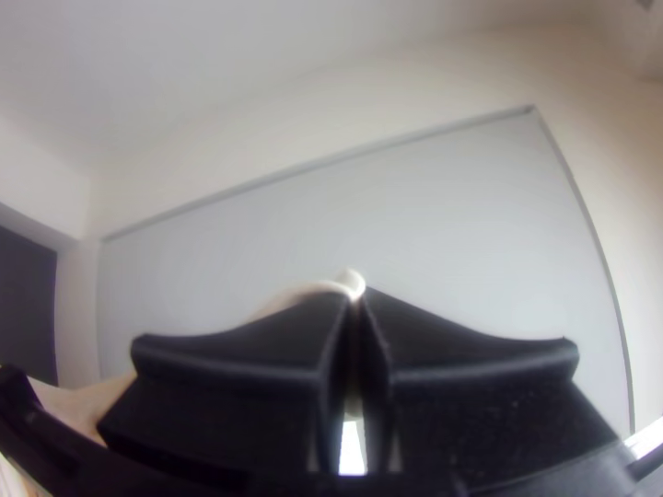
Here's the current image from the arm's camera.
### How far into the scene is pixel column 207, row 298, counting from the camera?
Roughly 36.7 inches

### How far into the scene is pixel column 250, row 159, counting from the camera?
Roughly 39.4 inches

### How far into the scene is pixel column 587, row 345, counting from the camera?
Roughly 23.8 inches

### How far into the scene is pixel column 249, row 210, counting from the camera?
Roughly 38.0 inches

